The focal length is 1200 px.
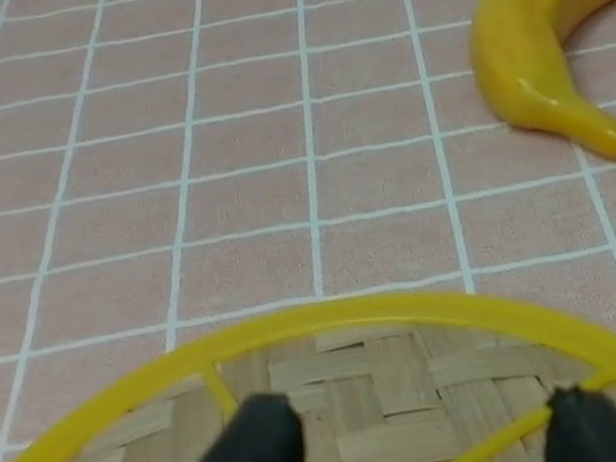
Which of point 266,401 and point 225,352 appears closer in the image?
point 266,401

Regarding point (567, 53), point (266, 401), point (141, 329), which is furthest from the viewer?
point (567, 53)

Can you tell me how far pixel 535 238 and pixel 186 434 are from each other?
13.4 centimetres

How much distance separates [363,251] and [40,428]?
0.113 m

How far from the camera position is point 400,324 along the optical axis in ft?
1.106

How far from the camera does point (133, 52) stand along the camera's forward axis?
1.707 feet

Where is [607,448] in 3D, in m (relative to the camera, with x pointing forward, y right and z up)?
(0.100, 0.025, -0.018)

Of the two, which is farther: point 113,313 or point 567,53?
point 567,53

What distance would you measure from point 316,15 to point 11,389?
0.227m

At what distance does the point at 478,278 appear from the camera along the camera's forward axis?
0.370 metres

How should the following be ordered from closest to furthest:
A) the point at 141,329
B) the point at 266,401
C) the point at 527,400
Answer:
1. the point at 266,401
2. the point at 527,400
3. the point at 141,329

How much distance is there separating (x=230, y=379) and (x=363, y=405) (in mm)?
43

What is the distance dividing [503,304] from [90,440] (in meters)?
0.118

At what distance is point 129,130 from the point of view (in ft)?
1.544

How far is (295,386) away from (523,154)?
0.476ft

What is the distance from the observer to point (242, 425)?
0.353ft

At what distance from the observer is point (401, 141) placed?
1.429ft

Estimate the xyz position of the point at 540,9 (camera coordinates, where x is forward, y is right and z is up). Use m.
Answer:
(0.442, 0.087, 0.083)

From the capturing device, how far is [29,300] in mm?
400

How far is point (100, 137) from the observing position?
47.1cm

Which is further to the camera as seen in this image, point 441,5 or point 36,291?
point 441,5

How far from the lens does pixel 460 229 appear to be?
39.0cm

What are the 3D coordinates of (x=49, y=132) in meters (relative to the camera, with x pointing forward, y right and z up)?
(0.480, -0.101, 0.039)
